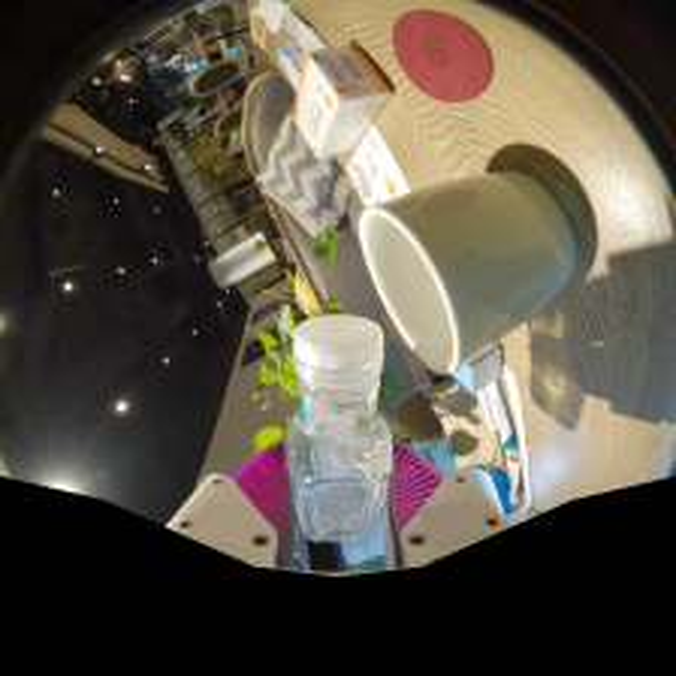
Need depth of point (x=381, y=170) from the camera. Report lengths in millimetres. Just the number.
254

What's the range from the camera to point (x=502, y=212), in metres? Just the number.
0.081

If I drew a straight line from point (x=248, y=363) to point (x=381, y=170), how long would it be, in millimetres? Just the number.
3748

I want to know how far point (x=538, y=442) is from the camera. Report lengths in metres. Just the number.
0.190

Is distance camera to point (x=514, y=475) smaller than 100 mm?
Nope

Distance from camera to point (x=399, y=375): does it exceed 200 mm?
Yep

